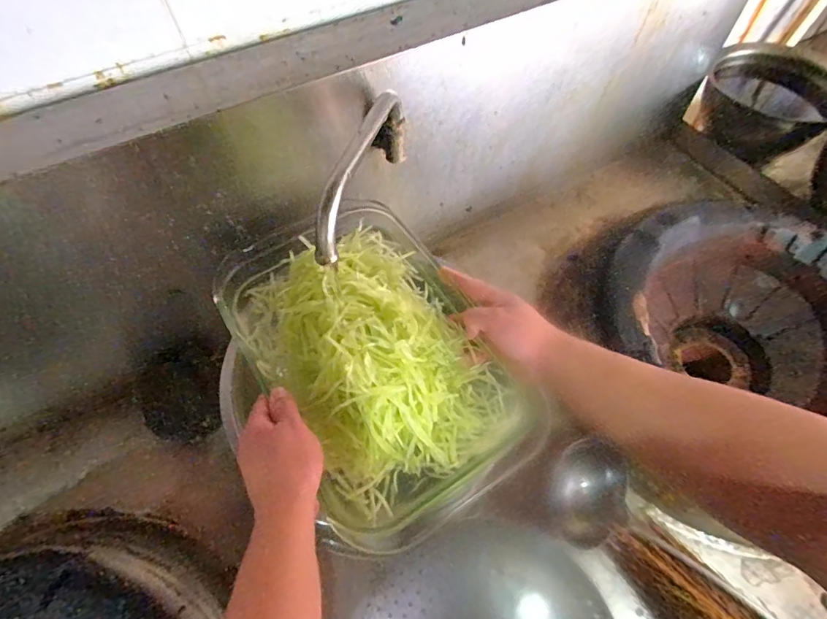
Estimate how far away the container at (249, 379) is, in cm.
49.1
